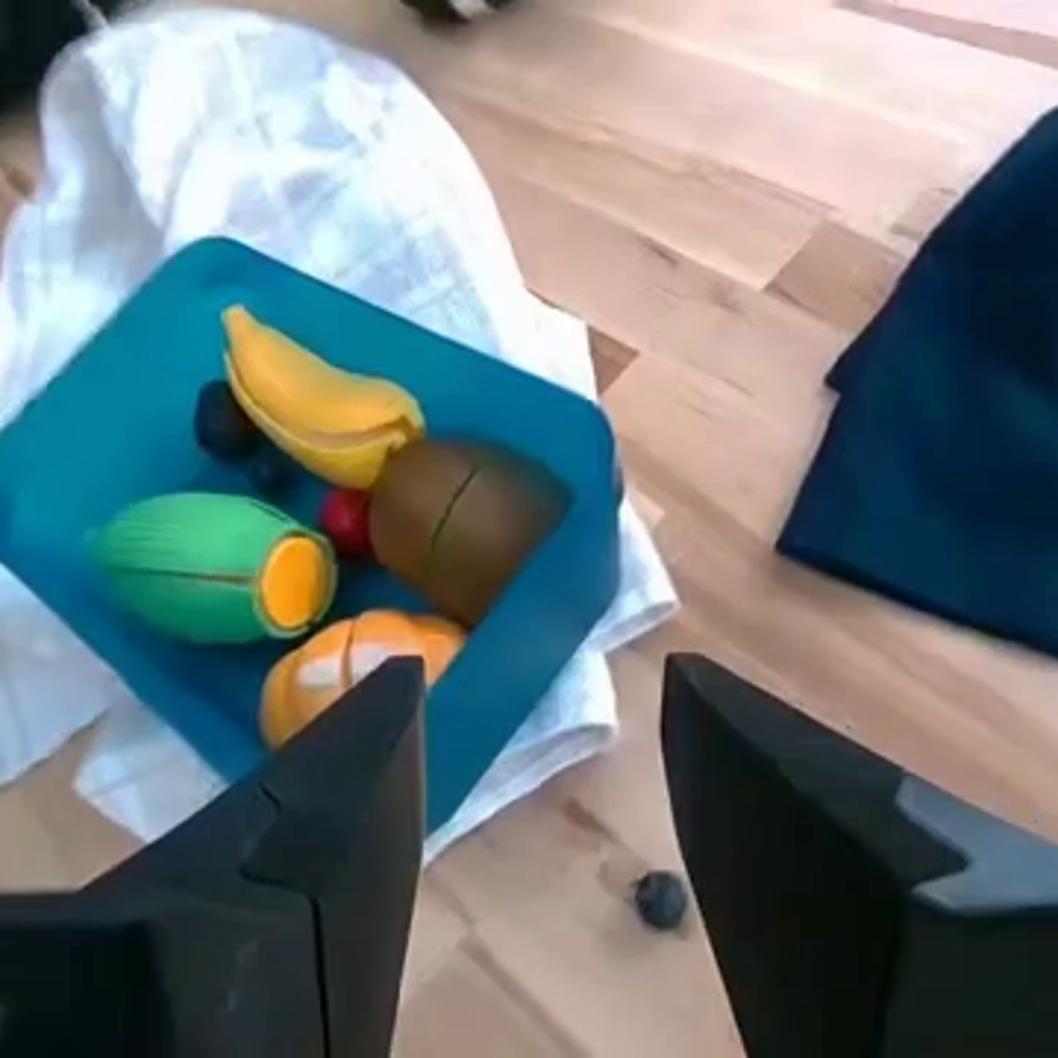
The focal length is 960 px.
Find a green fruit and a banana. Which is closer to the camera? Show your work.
Green fruit: at (207, 565), depth ≈ 28.2 cm
Banana: at (312, 398), depth ≈ 31.5 cm
Depths: 28.2 < 31.5
Closer: green fruit
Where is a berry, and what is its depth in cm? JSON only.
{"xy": [662, 900], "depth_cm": 25.3}
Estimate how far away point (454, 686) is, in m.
0.224
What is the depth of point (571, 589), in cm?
25.0
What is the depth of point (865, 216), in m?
0.345
